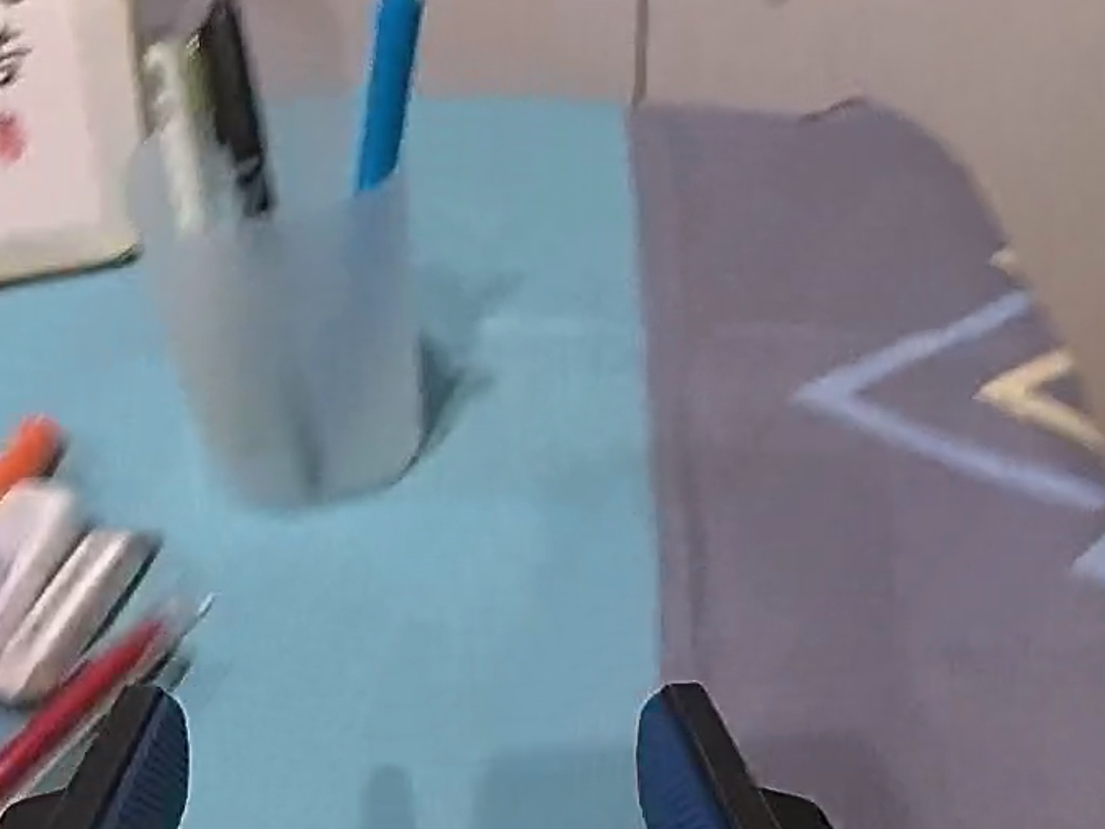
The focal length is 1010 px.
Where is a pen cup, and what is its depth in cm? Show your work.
Location: (283, 311)
Edges: (166, 333), (412, 290)
Apparent size = sqrt((412 - 166)^2 + (333 - 290)^2) = 250 px
True size ≈ 6.4 cm
Distance from the camera = focal length * true size / apparent size = 1010 * 6.4 / 250 = 25.9 cm
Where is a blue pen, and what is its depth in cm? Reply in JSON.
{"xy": [402, 8], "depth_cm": 22.6}
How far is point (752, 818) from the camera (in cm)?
8.8
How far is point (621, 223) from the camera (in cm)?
38.2
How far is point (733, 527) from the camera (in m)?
0.269
